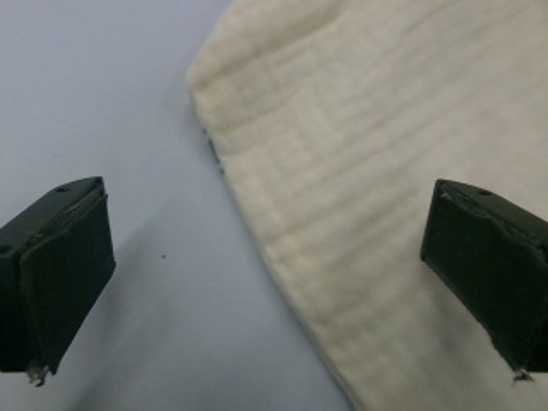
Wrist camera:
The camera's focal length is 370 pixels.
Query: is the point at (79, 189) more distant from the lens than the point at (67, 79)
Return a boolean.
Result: false
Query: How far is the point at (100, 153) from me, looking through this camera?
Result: approximately 0.120 m
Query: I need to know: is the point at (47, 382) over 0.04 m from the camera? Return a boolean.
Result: true
